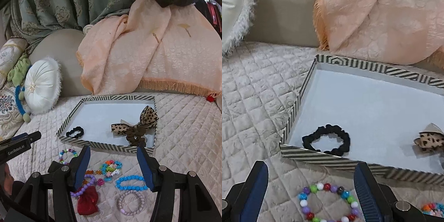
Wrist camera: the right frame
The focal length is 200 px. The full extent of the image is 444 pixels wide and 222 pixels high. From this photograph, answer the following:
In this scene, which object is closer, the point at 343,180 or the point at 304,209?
the point at 304,209

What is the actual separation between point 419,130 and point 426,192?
0.382 ft

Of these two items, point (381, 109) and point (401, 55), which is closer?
point (381, 109)

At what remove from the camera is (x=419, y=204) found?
248 millimetres

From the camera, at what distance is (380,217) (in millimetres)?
73

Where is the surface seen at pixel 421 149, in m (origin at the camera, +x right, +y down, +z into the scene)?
(0.148, 0.062, 0.312)

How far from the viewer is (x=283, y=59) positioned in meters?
0.47

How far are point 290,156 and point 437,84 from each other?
1.125ft

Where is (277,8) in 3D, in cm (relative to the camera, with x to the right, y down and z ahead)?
(-14.4, -28.0, 48.8)

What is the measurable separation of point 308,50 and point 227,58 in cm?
21.4

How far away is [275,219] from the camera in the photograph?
8.54 inches

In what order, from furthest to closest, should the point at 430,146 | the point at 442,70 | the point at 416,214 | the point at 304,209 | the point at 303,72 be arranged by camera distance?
the point at 442,70
the point at 303,72
the point at 430,146
the point at 304,209
the point at 416,214

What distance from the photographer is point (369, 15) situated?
1.451 feet

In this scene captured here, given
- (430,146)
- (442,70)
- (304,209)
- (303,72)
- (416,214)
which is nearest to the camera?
(416,214)

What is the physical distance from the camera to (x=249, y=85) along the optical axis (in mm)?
390

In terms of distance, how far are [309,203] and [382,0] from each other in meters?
0.44

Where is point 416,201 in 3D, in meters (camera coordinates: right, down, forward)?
(0.122, 0.126, 0.252)

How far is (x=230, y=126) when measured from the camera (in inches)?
12.34

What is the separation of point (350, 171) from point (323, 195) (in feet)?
0.17

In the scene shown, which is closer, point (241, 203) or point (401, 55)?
point (241, 203)

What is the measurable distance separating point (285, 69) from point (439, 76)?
1.281 feet

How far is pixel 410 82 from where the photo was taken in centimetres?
41.5

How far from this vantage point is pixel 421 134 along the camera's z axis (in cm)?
29.3
